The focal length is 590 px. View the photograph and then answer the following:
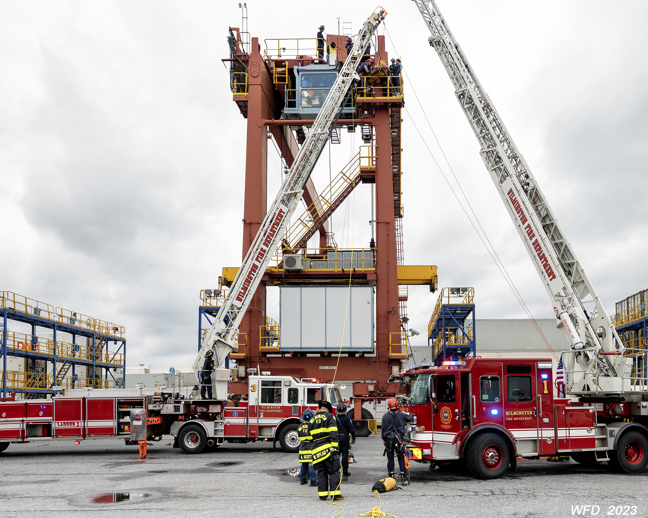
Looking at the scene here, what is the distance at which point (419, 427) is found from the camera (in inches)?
517

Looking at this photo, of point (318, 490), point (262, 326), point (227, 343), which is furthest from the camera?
point (262, 326)

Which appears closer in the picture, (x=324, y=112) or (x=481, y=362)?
(x=481, y=362)

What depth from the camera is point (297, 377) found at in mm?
28781

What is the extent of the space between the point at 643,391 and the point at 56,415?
703 inches

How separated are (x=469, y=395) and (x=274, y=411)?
7973mm

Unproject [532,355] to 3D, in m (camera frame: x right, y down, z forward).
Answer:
(19.73, 9.20, 56.28)

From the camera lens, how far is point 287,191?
23.5 meters

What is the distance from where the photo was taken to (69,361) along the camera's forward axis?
40.6m

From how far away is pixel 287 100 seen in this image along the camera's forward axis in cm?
3023

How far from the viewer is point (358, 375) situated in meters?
28.3

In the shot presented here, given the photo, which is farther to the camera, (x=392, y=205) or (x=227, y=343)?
(x=392, y=205)

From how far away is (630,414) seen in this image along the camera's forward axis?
14.7 meters

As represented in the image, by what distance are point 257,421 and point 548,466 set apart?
28.9 feet

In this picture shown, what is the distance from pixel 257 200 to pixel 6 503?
64.0ft

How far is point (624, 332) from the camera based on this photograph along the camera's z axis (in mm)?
39625

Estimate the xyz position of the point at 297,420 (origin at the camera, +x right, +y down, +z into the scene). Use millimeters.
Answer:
(-863, 5203, 19172)

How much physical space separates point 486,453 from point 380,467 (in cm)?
323

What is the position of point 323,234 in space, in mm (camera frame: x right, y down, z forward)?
(-33, -1662, 39812)

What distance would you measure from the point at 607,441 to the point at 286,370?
16806 millimetres

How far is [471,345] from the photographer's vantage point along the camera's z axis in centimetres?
3803

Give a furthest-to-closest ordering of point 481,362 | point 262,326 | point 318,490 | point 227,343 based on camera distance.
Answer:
point 262,326 → point 227,343 → point 481,362 → point 318,490
